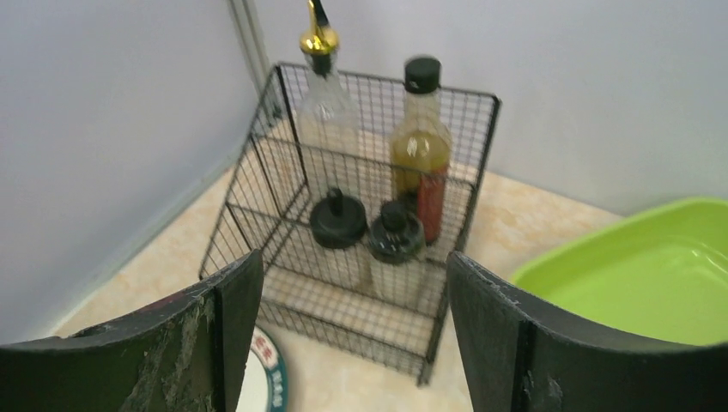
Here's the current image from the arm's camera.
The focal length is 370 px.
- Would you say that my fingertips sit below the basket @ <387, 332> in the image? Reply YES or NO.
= NO
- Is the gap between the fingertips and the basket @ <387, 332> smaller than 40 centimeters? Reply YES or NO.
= YES
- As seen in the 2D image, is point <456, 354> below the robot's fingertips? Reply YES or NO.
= YES
